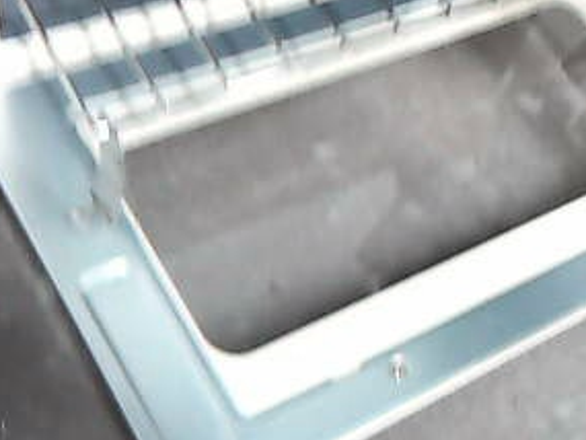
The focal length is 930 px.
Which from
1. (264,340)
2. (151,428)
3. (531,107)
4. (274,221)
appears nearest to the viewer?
(151,428)

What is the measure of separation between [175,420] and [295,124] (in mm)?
159

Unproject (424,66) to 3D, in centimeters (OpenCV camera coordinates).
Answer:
(6.1, -7.1, 43.6)

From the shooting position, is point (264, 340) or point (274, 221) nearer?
point (264, 340)

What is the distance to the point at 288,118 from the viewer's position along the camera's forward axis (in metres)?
0.405

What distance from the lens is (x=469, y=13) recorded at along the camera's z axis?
0.418 metres

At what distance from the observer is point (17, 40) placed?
0.317m

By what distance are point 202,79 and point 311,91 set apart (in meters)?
0.066

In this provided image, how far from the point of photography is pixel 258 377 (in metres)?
0.300

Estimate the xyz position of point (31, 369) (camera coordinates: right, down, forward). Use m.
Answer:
(-0.089, 0.051, 0.327)

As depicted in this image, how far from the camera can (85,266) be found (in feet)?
1.019

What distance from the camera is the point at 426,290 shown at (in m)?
0.327

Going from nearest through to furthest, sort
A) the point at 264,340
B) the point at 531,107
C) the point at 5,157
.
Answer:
the point at 5,157, the point at 264,340, the point at 531,107

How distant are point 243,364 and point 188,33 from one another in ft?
0.434

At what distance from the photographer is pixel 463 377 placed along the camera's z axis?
0.312 metres

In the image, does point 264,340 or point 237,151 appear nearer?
point 264,340

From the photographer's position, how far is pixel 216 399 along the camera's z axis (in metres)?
0.293

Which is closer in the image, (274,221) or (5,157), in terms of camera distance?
(5,157)

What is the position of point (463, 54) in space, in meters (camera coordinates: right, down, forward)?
(0.081, -0.079, 0.446)

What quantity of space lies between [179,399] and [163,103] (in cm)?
12.0

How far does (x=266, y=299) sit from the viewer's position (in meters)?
0.359

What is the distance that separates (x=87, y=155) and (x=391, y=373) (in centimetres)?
12.9

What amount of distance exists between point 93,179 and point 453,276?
12.9 cm
